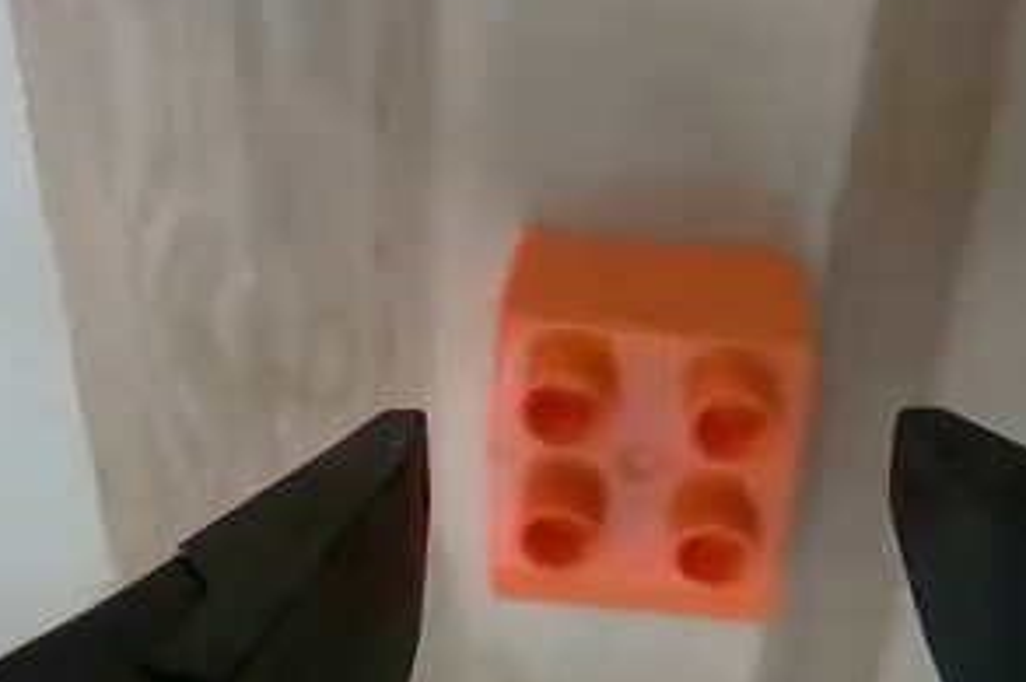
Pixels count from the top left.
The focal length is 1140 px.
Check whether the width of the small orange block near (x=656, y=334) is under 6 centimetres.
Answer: yes
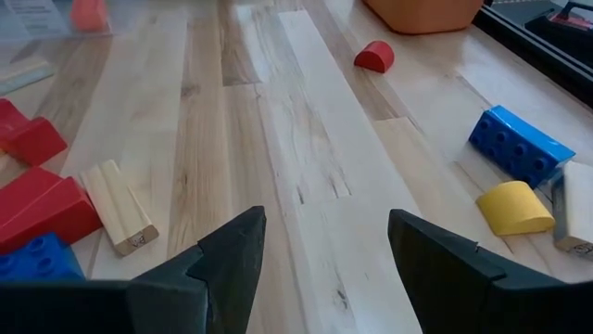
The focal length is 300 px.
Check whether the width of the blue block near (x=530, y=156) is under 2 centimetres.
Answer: no
